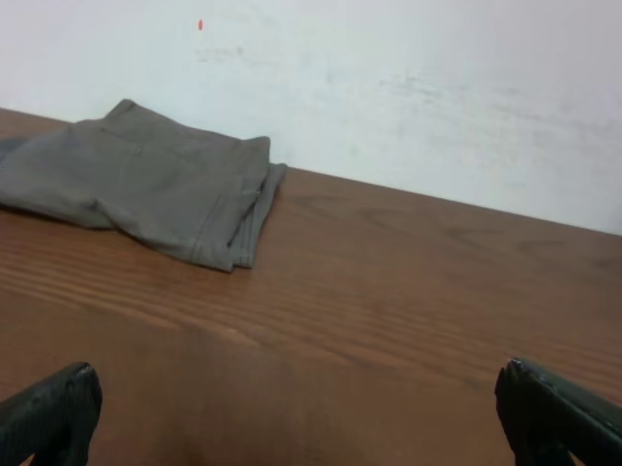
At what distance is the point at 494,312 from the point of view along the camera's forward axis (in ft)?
1.33

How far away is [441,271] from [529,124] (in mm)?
247

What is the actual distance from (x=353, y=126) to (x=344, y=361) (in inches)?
13.51

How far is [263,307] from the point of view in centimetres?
35.3

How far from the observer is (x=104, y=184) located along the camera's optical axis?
16.01 inches

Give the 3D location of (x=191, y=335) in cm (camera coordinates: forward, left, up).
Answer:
(31.2, 9.0, -7.7)

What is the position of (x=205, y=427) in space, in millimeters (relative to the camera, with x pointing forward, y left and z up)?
(253, 64, -119)

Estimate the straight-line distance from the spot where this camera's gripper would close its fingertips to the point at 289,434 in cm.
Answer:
18.9

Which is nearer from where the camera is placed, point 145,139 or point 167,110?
point 145,139

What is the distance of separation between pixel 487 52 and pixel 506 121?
9.1 centimetres

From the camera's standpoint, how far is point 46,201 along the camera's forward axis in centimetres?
37.8

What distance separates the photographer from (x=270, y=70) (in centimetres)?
53.1

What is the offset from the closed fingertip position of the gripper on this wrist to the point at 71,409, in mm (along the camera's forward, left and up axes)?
(-11, 46, -2)

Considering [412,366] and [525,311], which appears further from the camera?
[525,311]

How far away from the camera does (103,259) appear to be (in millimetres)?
366

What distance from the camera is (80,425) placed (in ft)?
0.29

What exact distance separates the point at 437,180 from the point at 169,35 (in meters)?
0.40

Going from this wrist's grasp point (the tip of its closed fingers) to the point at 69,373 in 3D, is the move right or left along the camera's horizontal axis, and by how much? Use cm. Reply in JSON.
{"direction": "left", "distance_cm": 4.6}

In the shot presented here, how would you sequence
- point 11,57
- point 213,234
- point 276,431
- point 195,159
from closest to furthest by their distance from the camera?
point 276,431 < point 213,234 < point 195,159 < point 11,57

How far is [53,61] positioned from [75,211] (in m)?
0.30

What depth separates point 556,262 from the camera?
51.7 cm

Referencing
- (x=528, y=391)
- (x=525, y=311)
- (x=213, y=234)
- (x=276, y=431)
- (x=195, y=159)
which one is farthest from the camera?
(x=195, y=159)

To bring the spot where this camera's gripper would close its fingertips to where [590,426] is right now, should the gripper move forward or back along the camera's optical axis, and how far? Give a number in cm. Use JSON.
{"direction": "back", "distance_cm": 2.8}

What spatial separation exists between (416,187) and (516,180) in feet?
0.44

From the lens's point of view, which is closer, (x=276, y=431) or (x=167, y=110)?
(x=276, y=431)

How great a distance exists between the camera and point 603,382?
1.161 feet

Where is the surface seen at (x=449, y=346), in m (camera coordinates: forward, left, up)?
(0.356, -0.116, -0.095)
